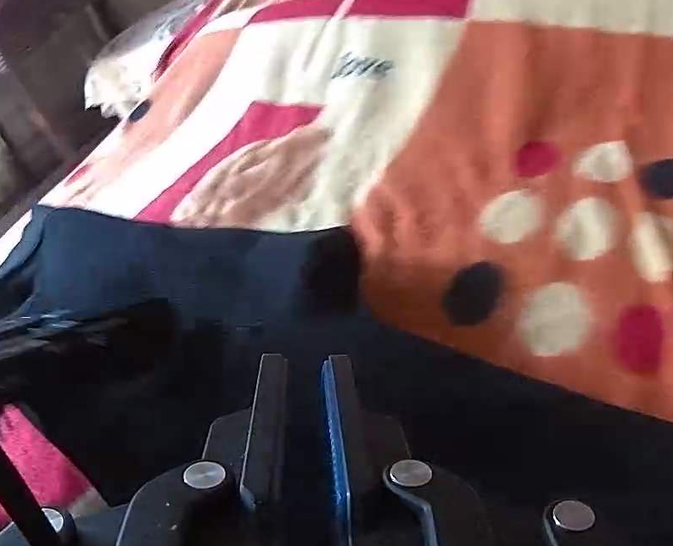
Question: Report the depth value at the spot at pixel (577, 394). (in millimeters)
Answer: Depth: 159 mm.

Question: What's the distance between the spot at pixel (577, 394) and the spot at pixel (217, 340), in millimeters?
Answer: It comes to 147 mm.

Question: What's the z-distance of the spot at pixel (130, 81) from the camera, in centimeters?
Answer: About 142.2 cm from the camera.

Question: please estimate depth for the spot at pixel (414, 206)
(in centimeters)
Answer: Approximately 28.3 cm.

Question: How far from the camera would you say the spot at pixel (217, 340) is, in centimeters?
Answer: The spot at pixel (217, 340) sits about 22.2 cm away.

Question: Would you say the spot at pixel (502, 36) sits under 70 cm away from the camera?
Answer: yes

